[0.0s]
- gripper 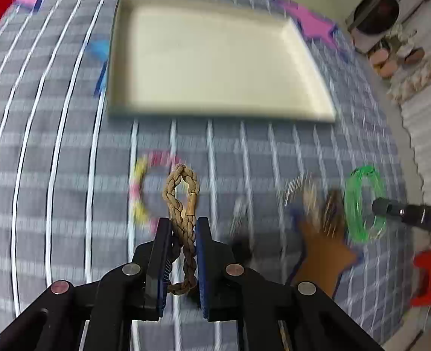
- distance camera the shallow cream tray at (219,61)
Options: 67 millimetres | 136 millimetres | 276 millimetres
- 276 millimetres
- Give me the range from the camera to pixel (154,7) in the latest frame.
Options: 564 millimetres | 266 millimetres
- 266 millimetres
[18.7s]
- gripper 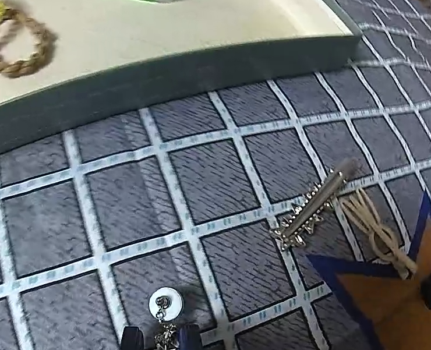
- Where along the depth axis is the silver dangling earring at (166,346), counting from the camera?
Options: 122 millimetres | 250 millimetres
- 122 millimetres
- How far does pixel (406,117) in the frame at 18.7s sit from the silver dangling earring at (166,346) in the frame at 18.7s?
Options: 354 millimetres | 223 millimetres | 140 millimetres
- 223 millimetres
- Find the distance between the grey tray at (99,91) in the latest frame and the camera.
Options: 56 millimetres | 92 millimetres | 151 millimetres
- 151 millimetres
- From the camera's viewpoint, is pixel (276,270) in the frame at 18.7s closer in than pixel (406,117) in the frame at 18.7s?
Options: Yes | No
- Yes
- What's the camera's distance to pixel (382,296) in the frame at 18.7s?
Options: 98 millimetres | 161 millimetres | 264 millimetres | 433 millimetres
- 161 millimetres
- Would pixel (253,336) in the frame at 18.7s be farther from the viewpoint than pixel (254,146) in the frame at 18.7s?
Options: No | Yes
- No
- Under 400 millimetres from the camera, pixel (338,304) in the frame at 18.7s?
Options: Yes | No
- Yes
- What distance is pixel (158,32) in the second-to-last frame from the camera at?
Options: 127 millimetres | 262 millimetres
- 262 millimetres
